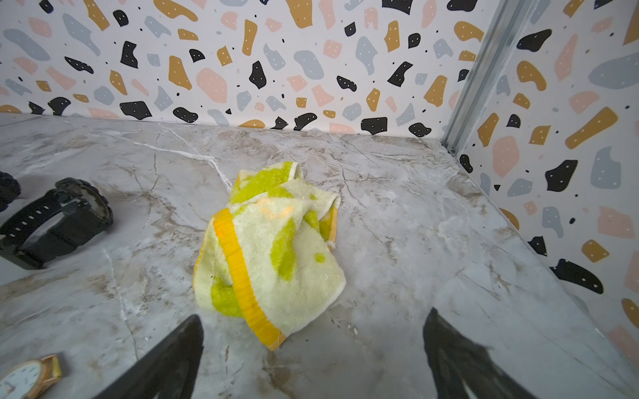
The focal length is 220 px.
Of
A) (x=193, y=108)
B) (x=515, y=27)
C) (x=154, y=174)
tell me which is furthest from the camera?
(x=193, y=108)

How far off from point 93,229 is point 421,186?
0.393 metres

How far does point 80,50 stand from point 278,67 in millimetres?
356

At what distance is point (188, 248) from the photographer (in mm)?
228

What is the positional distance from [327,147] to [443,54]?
25.6 cm

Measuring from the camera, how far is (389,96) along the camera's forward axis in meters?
0.442

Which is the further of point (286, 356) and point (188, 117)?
point (188, 117)

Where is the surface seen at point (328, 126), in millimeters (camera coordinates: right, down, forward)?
(30, -143, 478)

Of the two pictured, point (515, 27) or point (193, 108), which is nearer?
point (515, 27)

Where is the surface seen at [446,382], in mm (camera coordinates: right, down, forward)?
(48, 63, 81)

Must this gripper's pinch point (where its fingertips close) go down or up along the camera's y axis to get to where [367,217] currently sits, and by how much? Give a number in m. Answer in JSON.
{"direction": "up", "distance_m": 0.028}

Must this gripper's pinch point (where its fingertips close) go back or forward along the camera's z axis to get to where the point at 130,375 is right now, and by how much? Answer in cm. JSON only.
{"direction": "back", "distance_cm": 3.1}

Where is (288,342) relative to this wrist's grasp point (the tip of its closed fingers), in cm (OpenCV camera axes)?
(-2.1, 5.4, 7.8)

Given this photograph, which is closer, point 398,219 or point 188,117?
point 398,219

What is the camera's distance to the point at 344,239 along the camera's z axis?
0.249m

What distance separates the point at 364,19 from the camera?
37.2 centimetres

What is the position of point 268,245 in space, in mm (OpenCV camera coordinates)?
(-35, 33, 168)

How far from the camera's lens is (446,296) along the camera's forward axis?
0.207 meters

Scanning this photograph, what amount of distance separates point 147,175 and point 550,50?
1.917 ft

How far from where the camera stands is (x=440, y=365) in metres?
0.084

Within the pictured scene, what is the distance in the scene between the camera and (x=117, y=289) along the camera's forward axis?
7.57 inches

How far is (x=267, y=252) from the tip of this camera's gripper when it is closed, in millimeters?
81

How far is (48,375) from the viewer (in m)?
0.143

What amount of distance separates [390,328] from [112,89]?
1.990 feet

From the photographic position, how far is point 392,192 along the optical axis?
1.037ft

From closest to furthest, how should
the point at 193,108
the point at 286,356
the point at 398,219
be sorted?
1. the point at 286,356
2. the point at 398,219
3. the point at 193,108

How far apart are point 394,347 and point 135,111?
593mm
